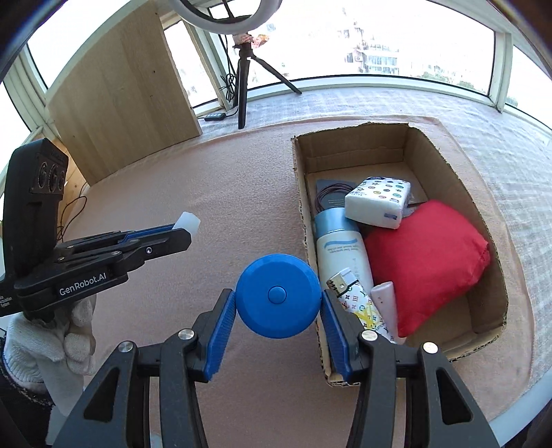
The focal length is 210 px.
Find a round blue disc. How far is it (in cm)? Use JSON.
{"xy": [278, 293], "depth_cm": 11.4}
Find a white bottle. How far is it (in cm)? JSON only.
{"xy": [340, 244], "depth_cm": 18.5}
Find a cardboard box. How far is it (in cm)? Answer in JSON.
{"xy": [392, 150], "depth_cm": 24.4}
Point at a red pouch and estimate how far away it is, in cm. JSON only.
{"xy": [435, 255], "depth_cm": 13.5}
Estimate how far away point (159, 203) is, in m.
0.346
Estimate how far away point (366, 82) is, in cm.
41.0
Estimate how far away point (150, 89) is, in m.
0.341
